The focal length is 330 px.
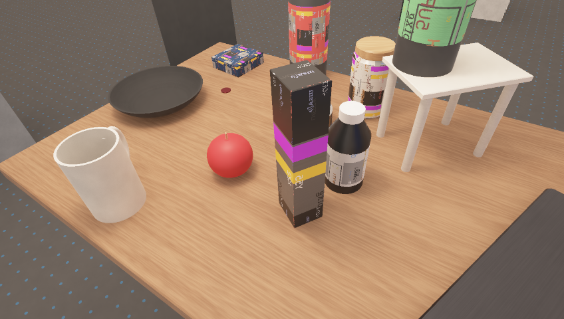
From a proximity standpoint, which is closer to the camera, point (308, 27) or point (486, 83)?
point (486, 83)

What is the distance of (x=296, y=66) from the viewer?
30.9cm

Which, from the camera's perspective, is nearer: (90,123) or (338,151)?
(338,151)

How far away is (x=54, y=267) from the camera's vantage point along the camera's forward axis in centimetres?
118.2

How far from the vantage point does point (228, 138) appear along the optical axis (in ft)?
1.476

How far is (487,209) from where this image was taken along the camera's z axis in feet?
1.375

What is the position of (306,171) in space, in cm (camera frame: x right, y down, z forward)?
(2.7, 1.3, 35.1)

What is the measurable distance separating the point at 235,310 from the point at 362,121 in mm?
253

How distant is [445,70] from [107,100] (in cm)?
207.2

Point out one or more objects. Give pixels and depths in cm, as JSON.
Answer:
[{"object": "bowl", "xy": [155, 91], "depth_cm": 66.1}, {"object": "mug", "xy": [103, 175], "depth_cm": 37.7}, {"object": "box", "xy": [237, 60], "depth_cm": 70.0}]

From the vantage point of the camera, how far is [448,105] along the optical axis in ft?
1.735

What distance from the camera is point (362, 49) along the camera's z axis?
498mm

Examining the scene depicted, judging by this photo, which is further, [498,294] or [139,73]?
[139,73]

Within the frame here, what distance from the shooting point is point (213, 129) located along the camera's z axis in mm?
566

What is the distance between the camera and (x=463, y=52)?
1.484ft

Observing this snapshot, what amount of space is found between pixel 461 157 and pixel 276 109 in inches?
12.74

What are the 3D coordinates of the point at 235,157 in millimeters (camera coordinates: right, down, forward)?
(-62, -3, 440)

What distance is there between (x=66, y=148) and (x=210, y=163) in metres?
0.172
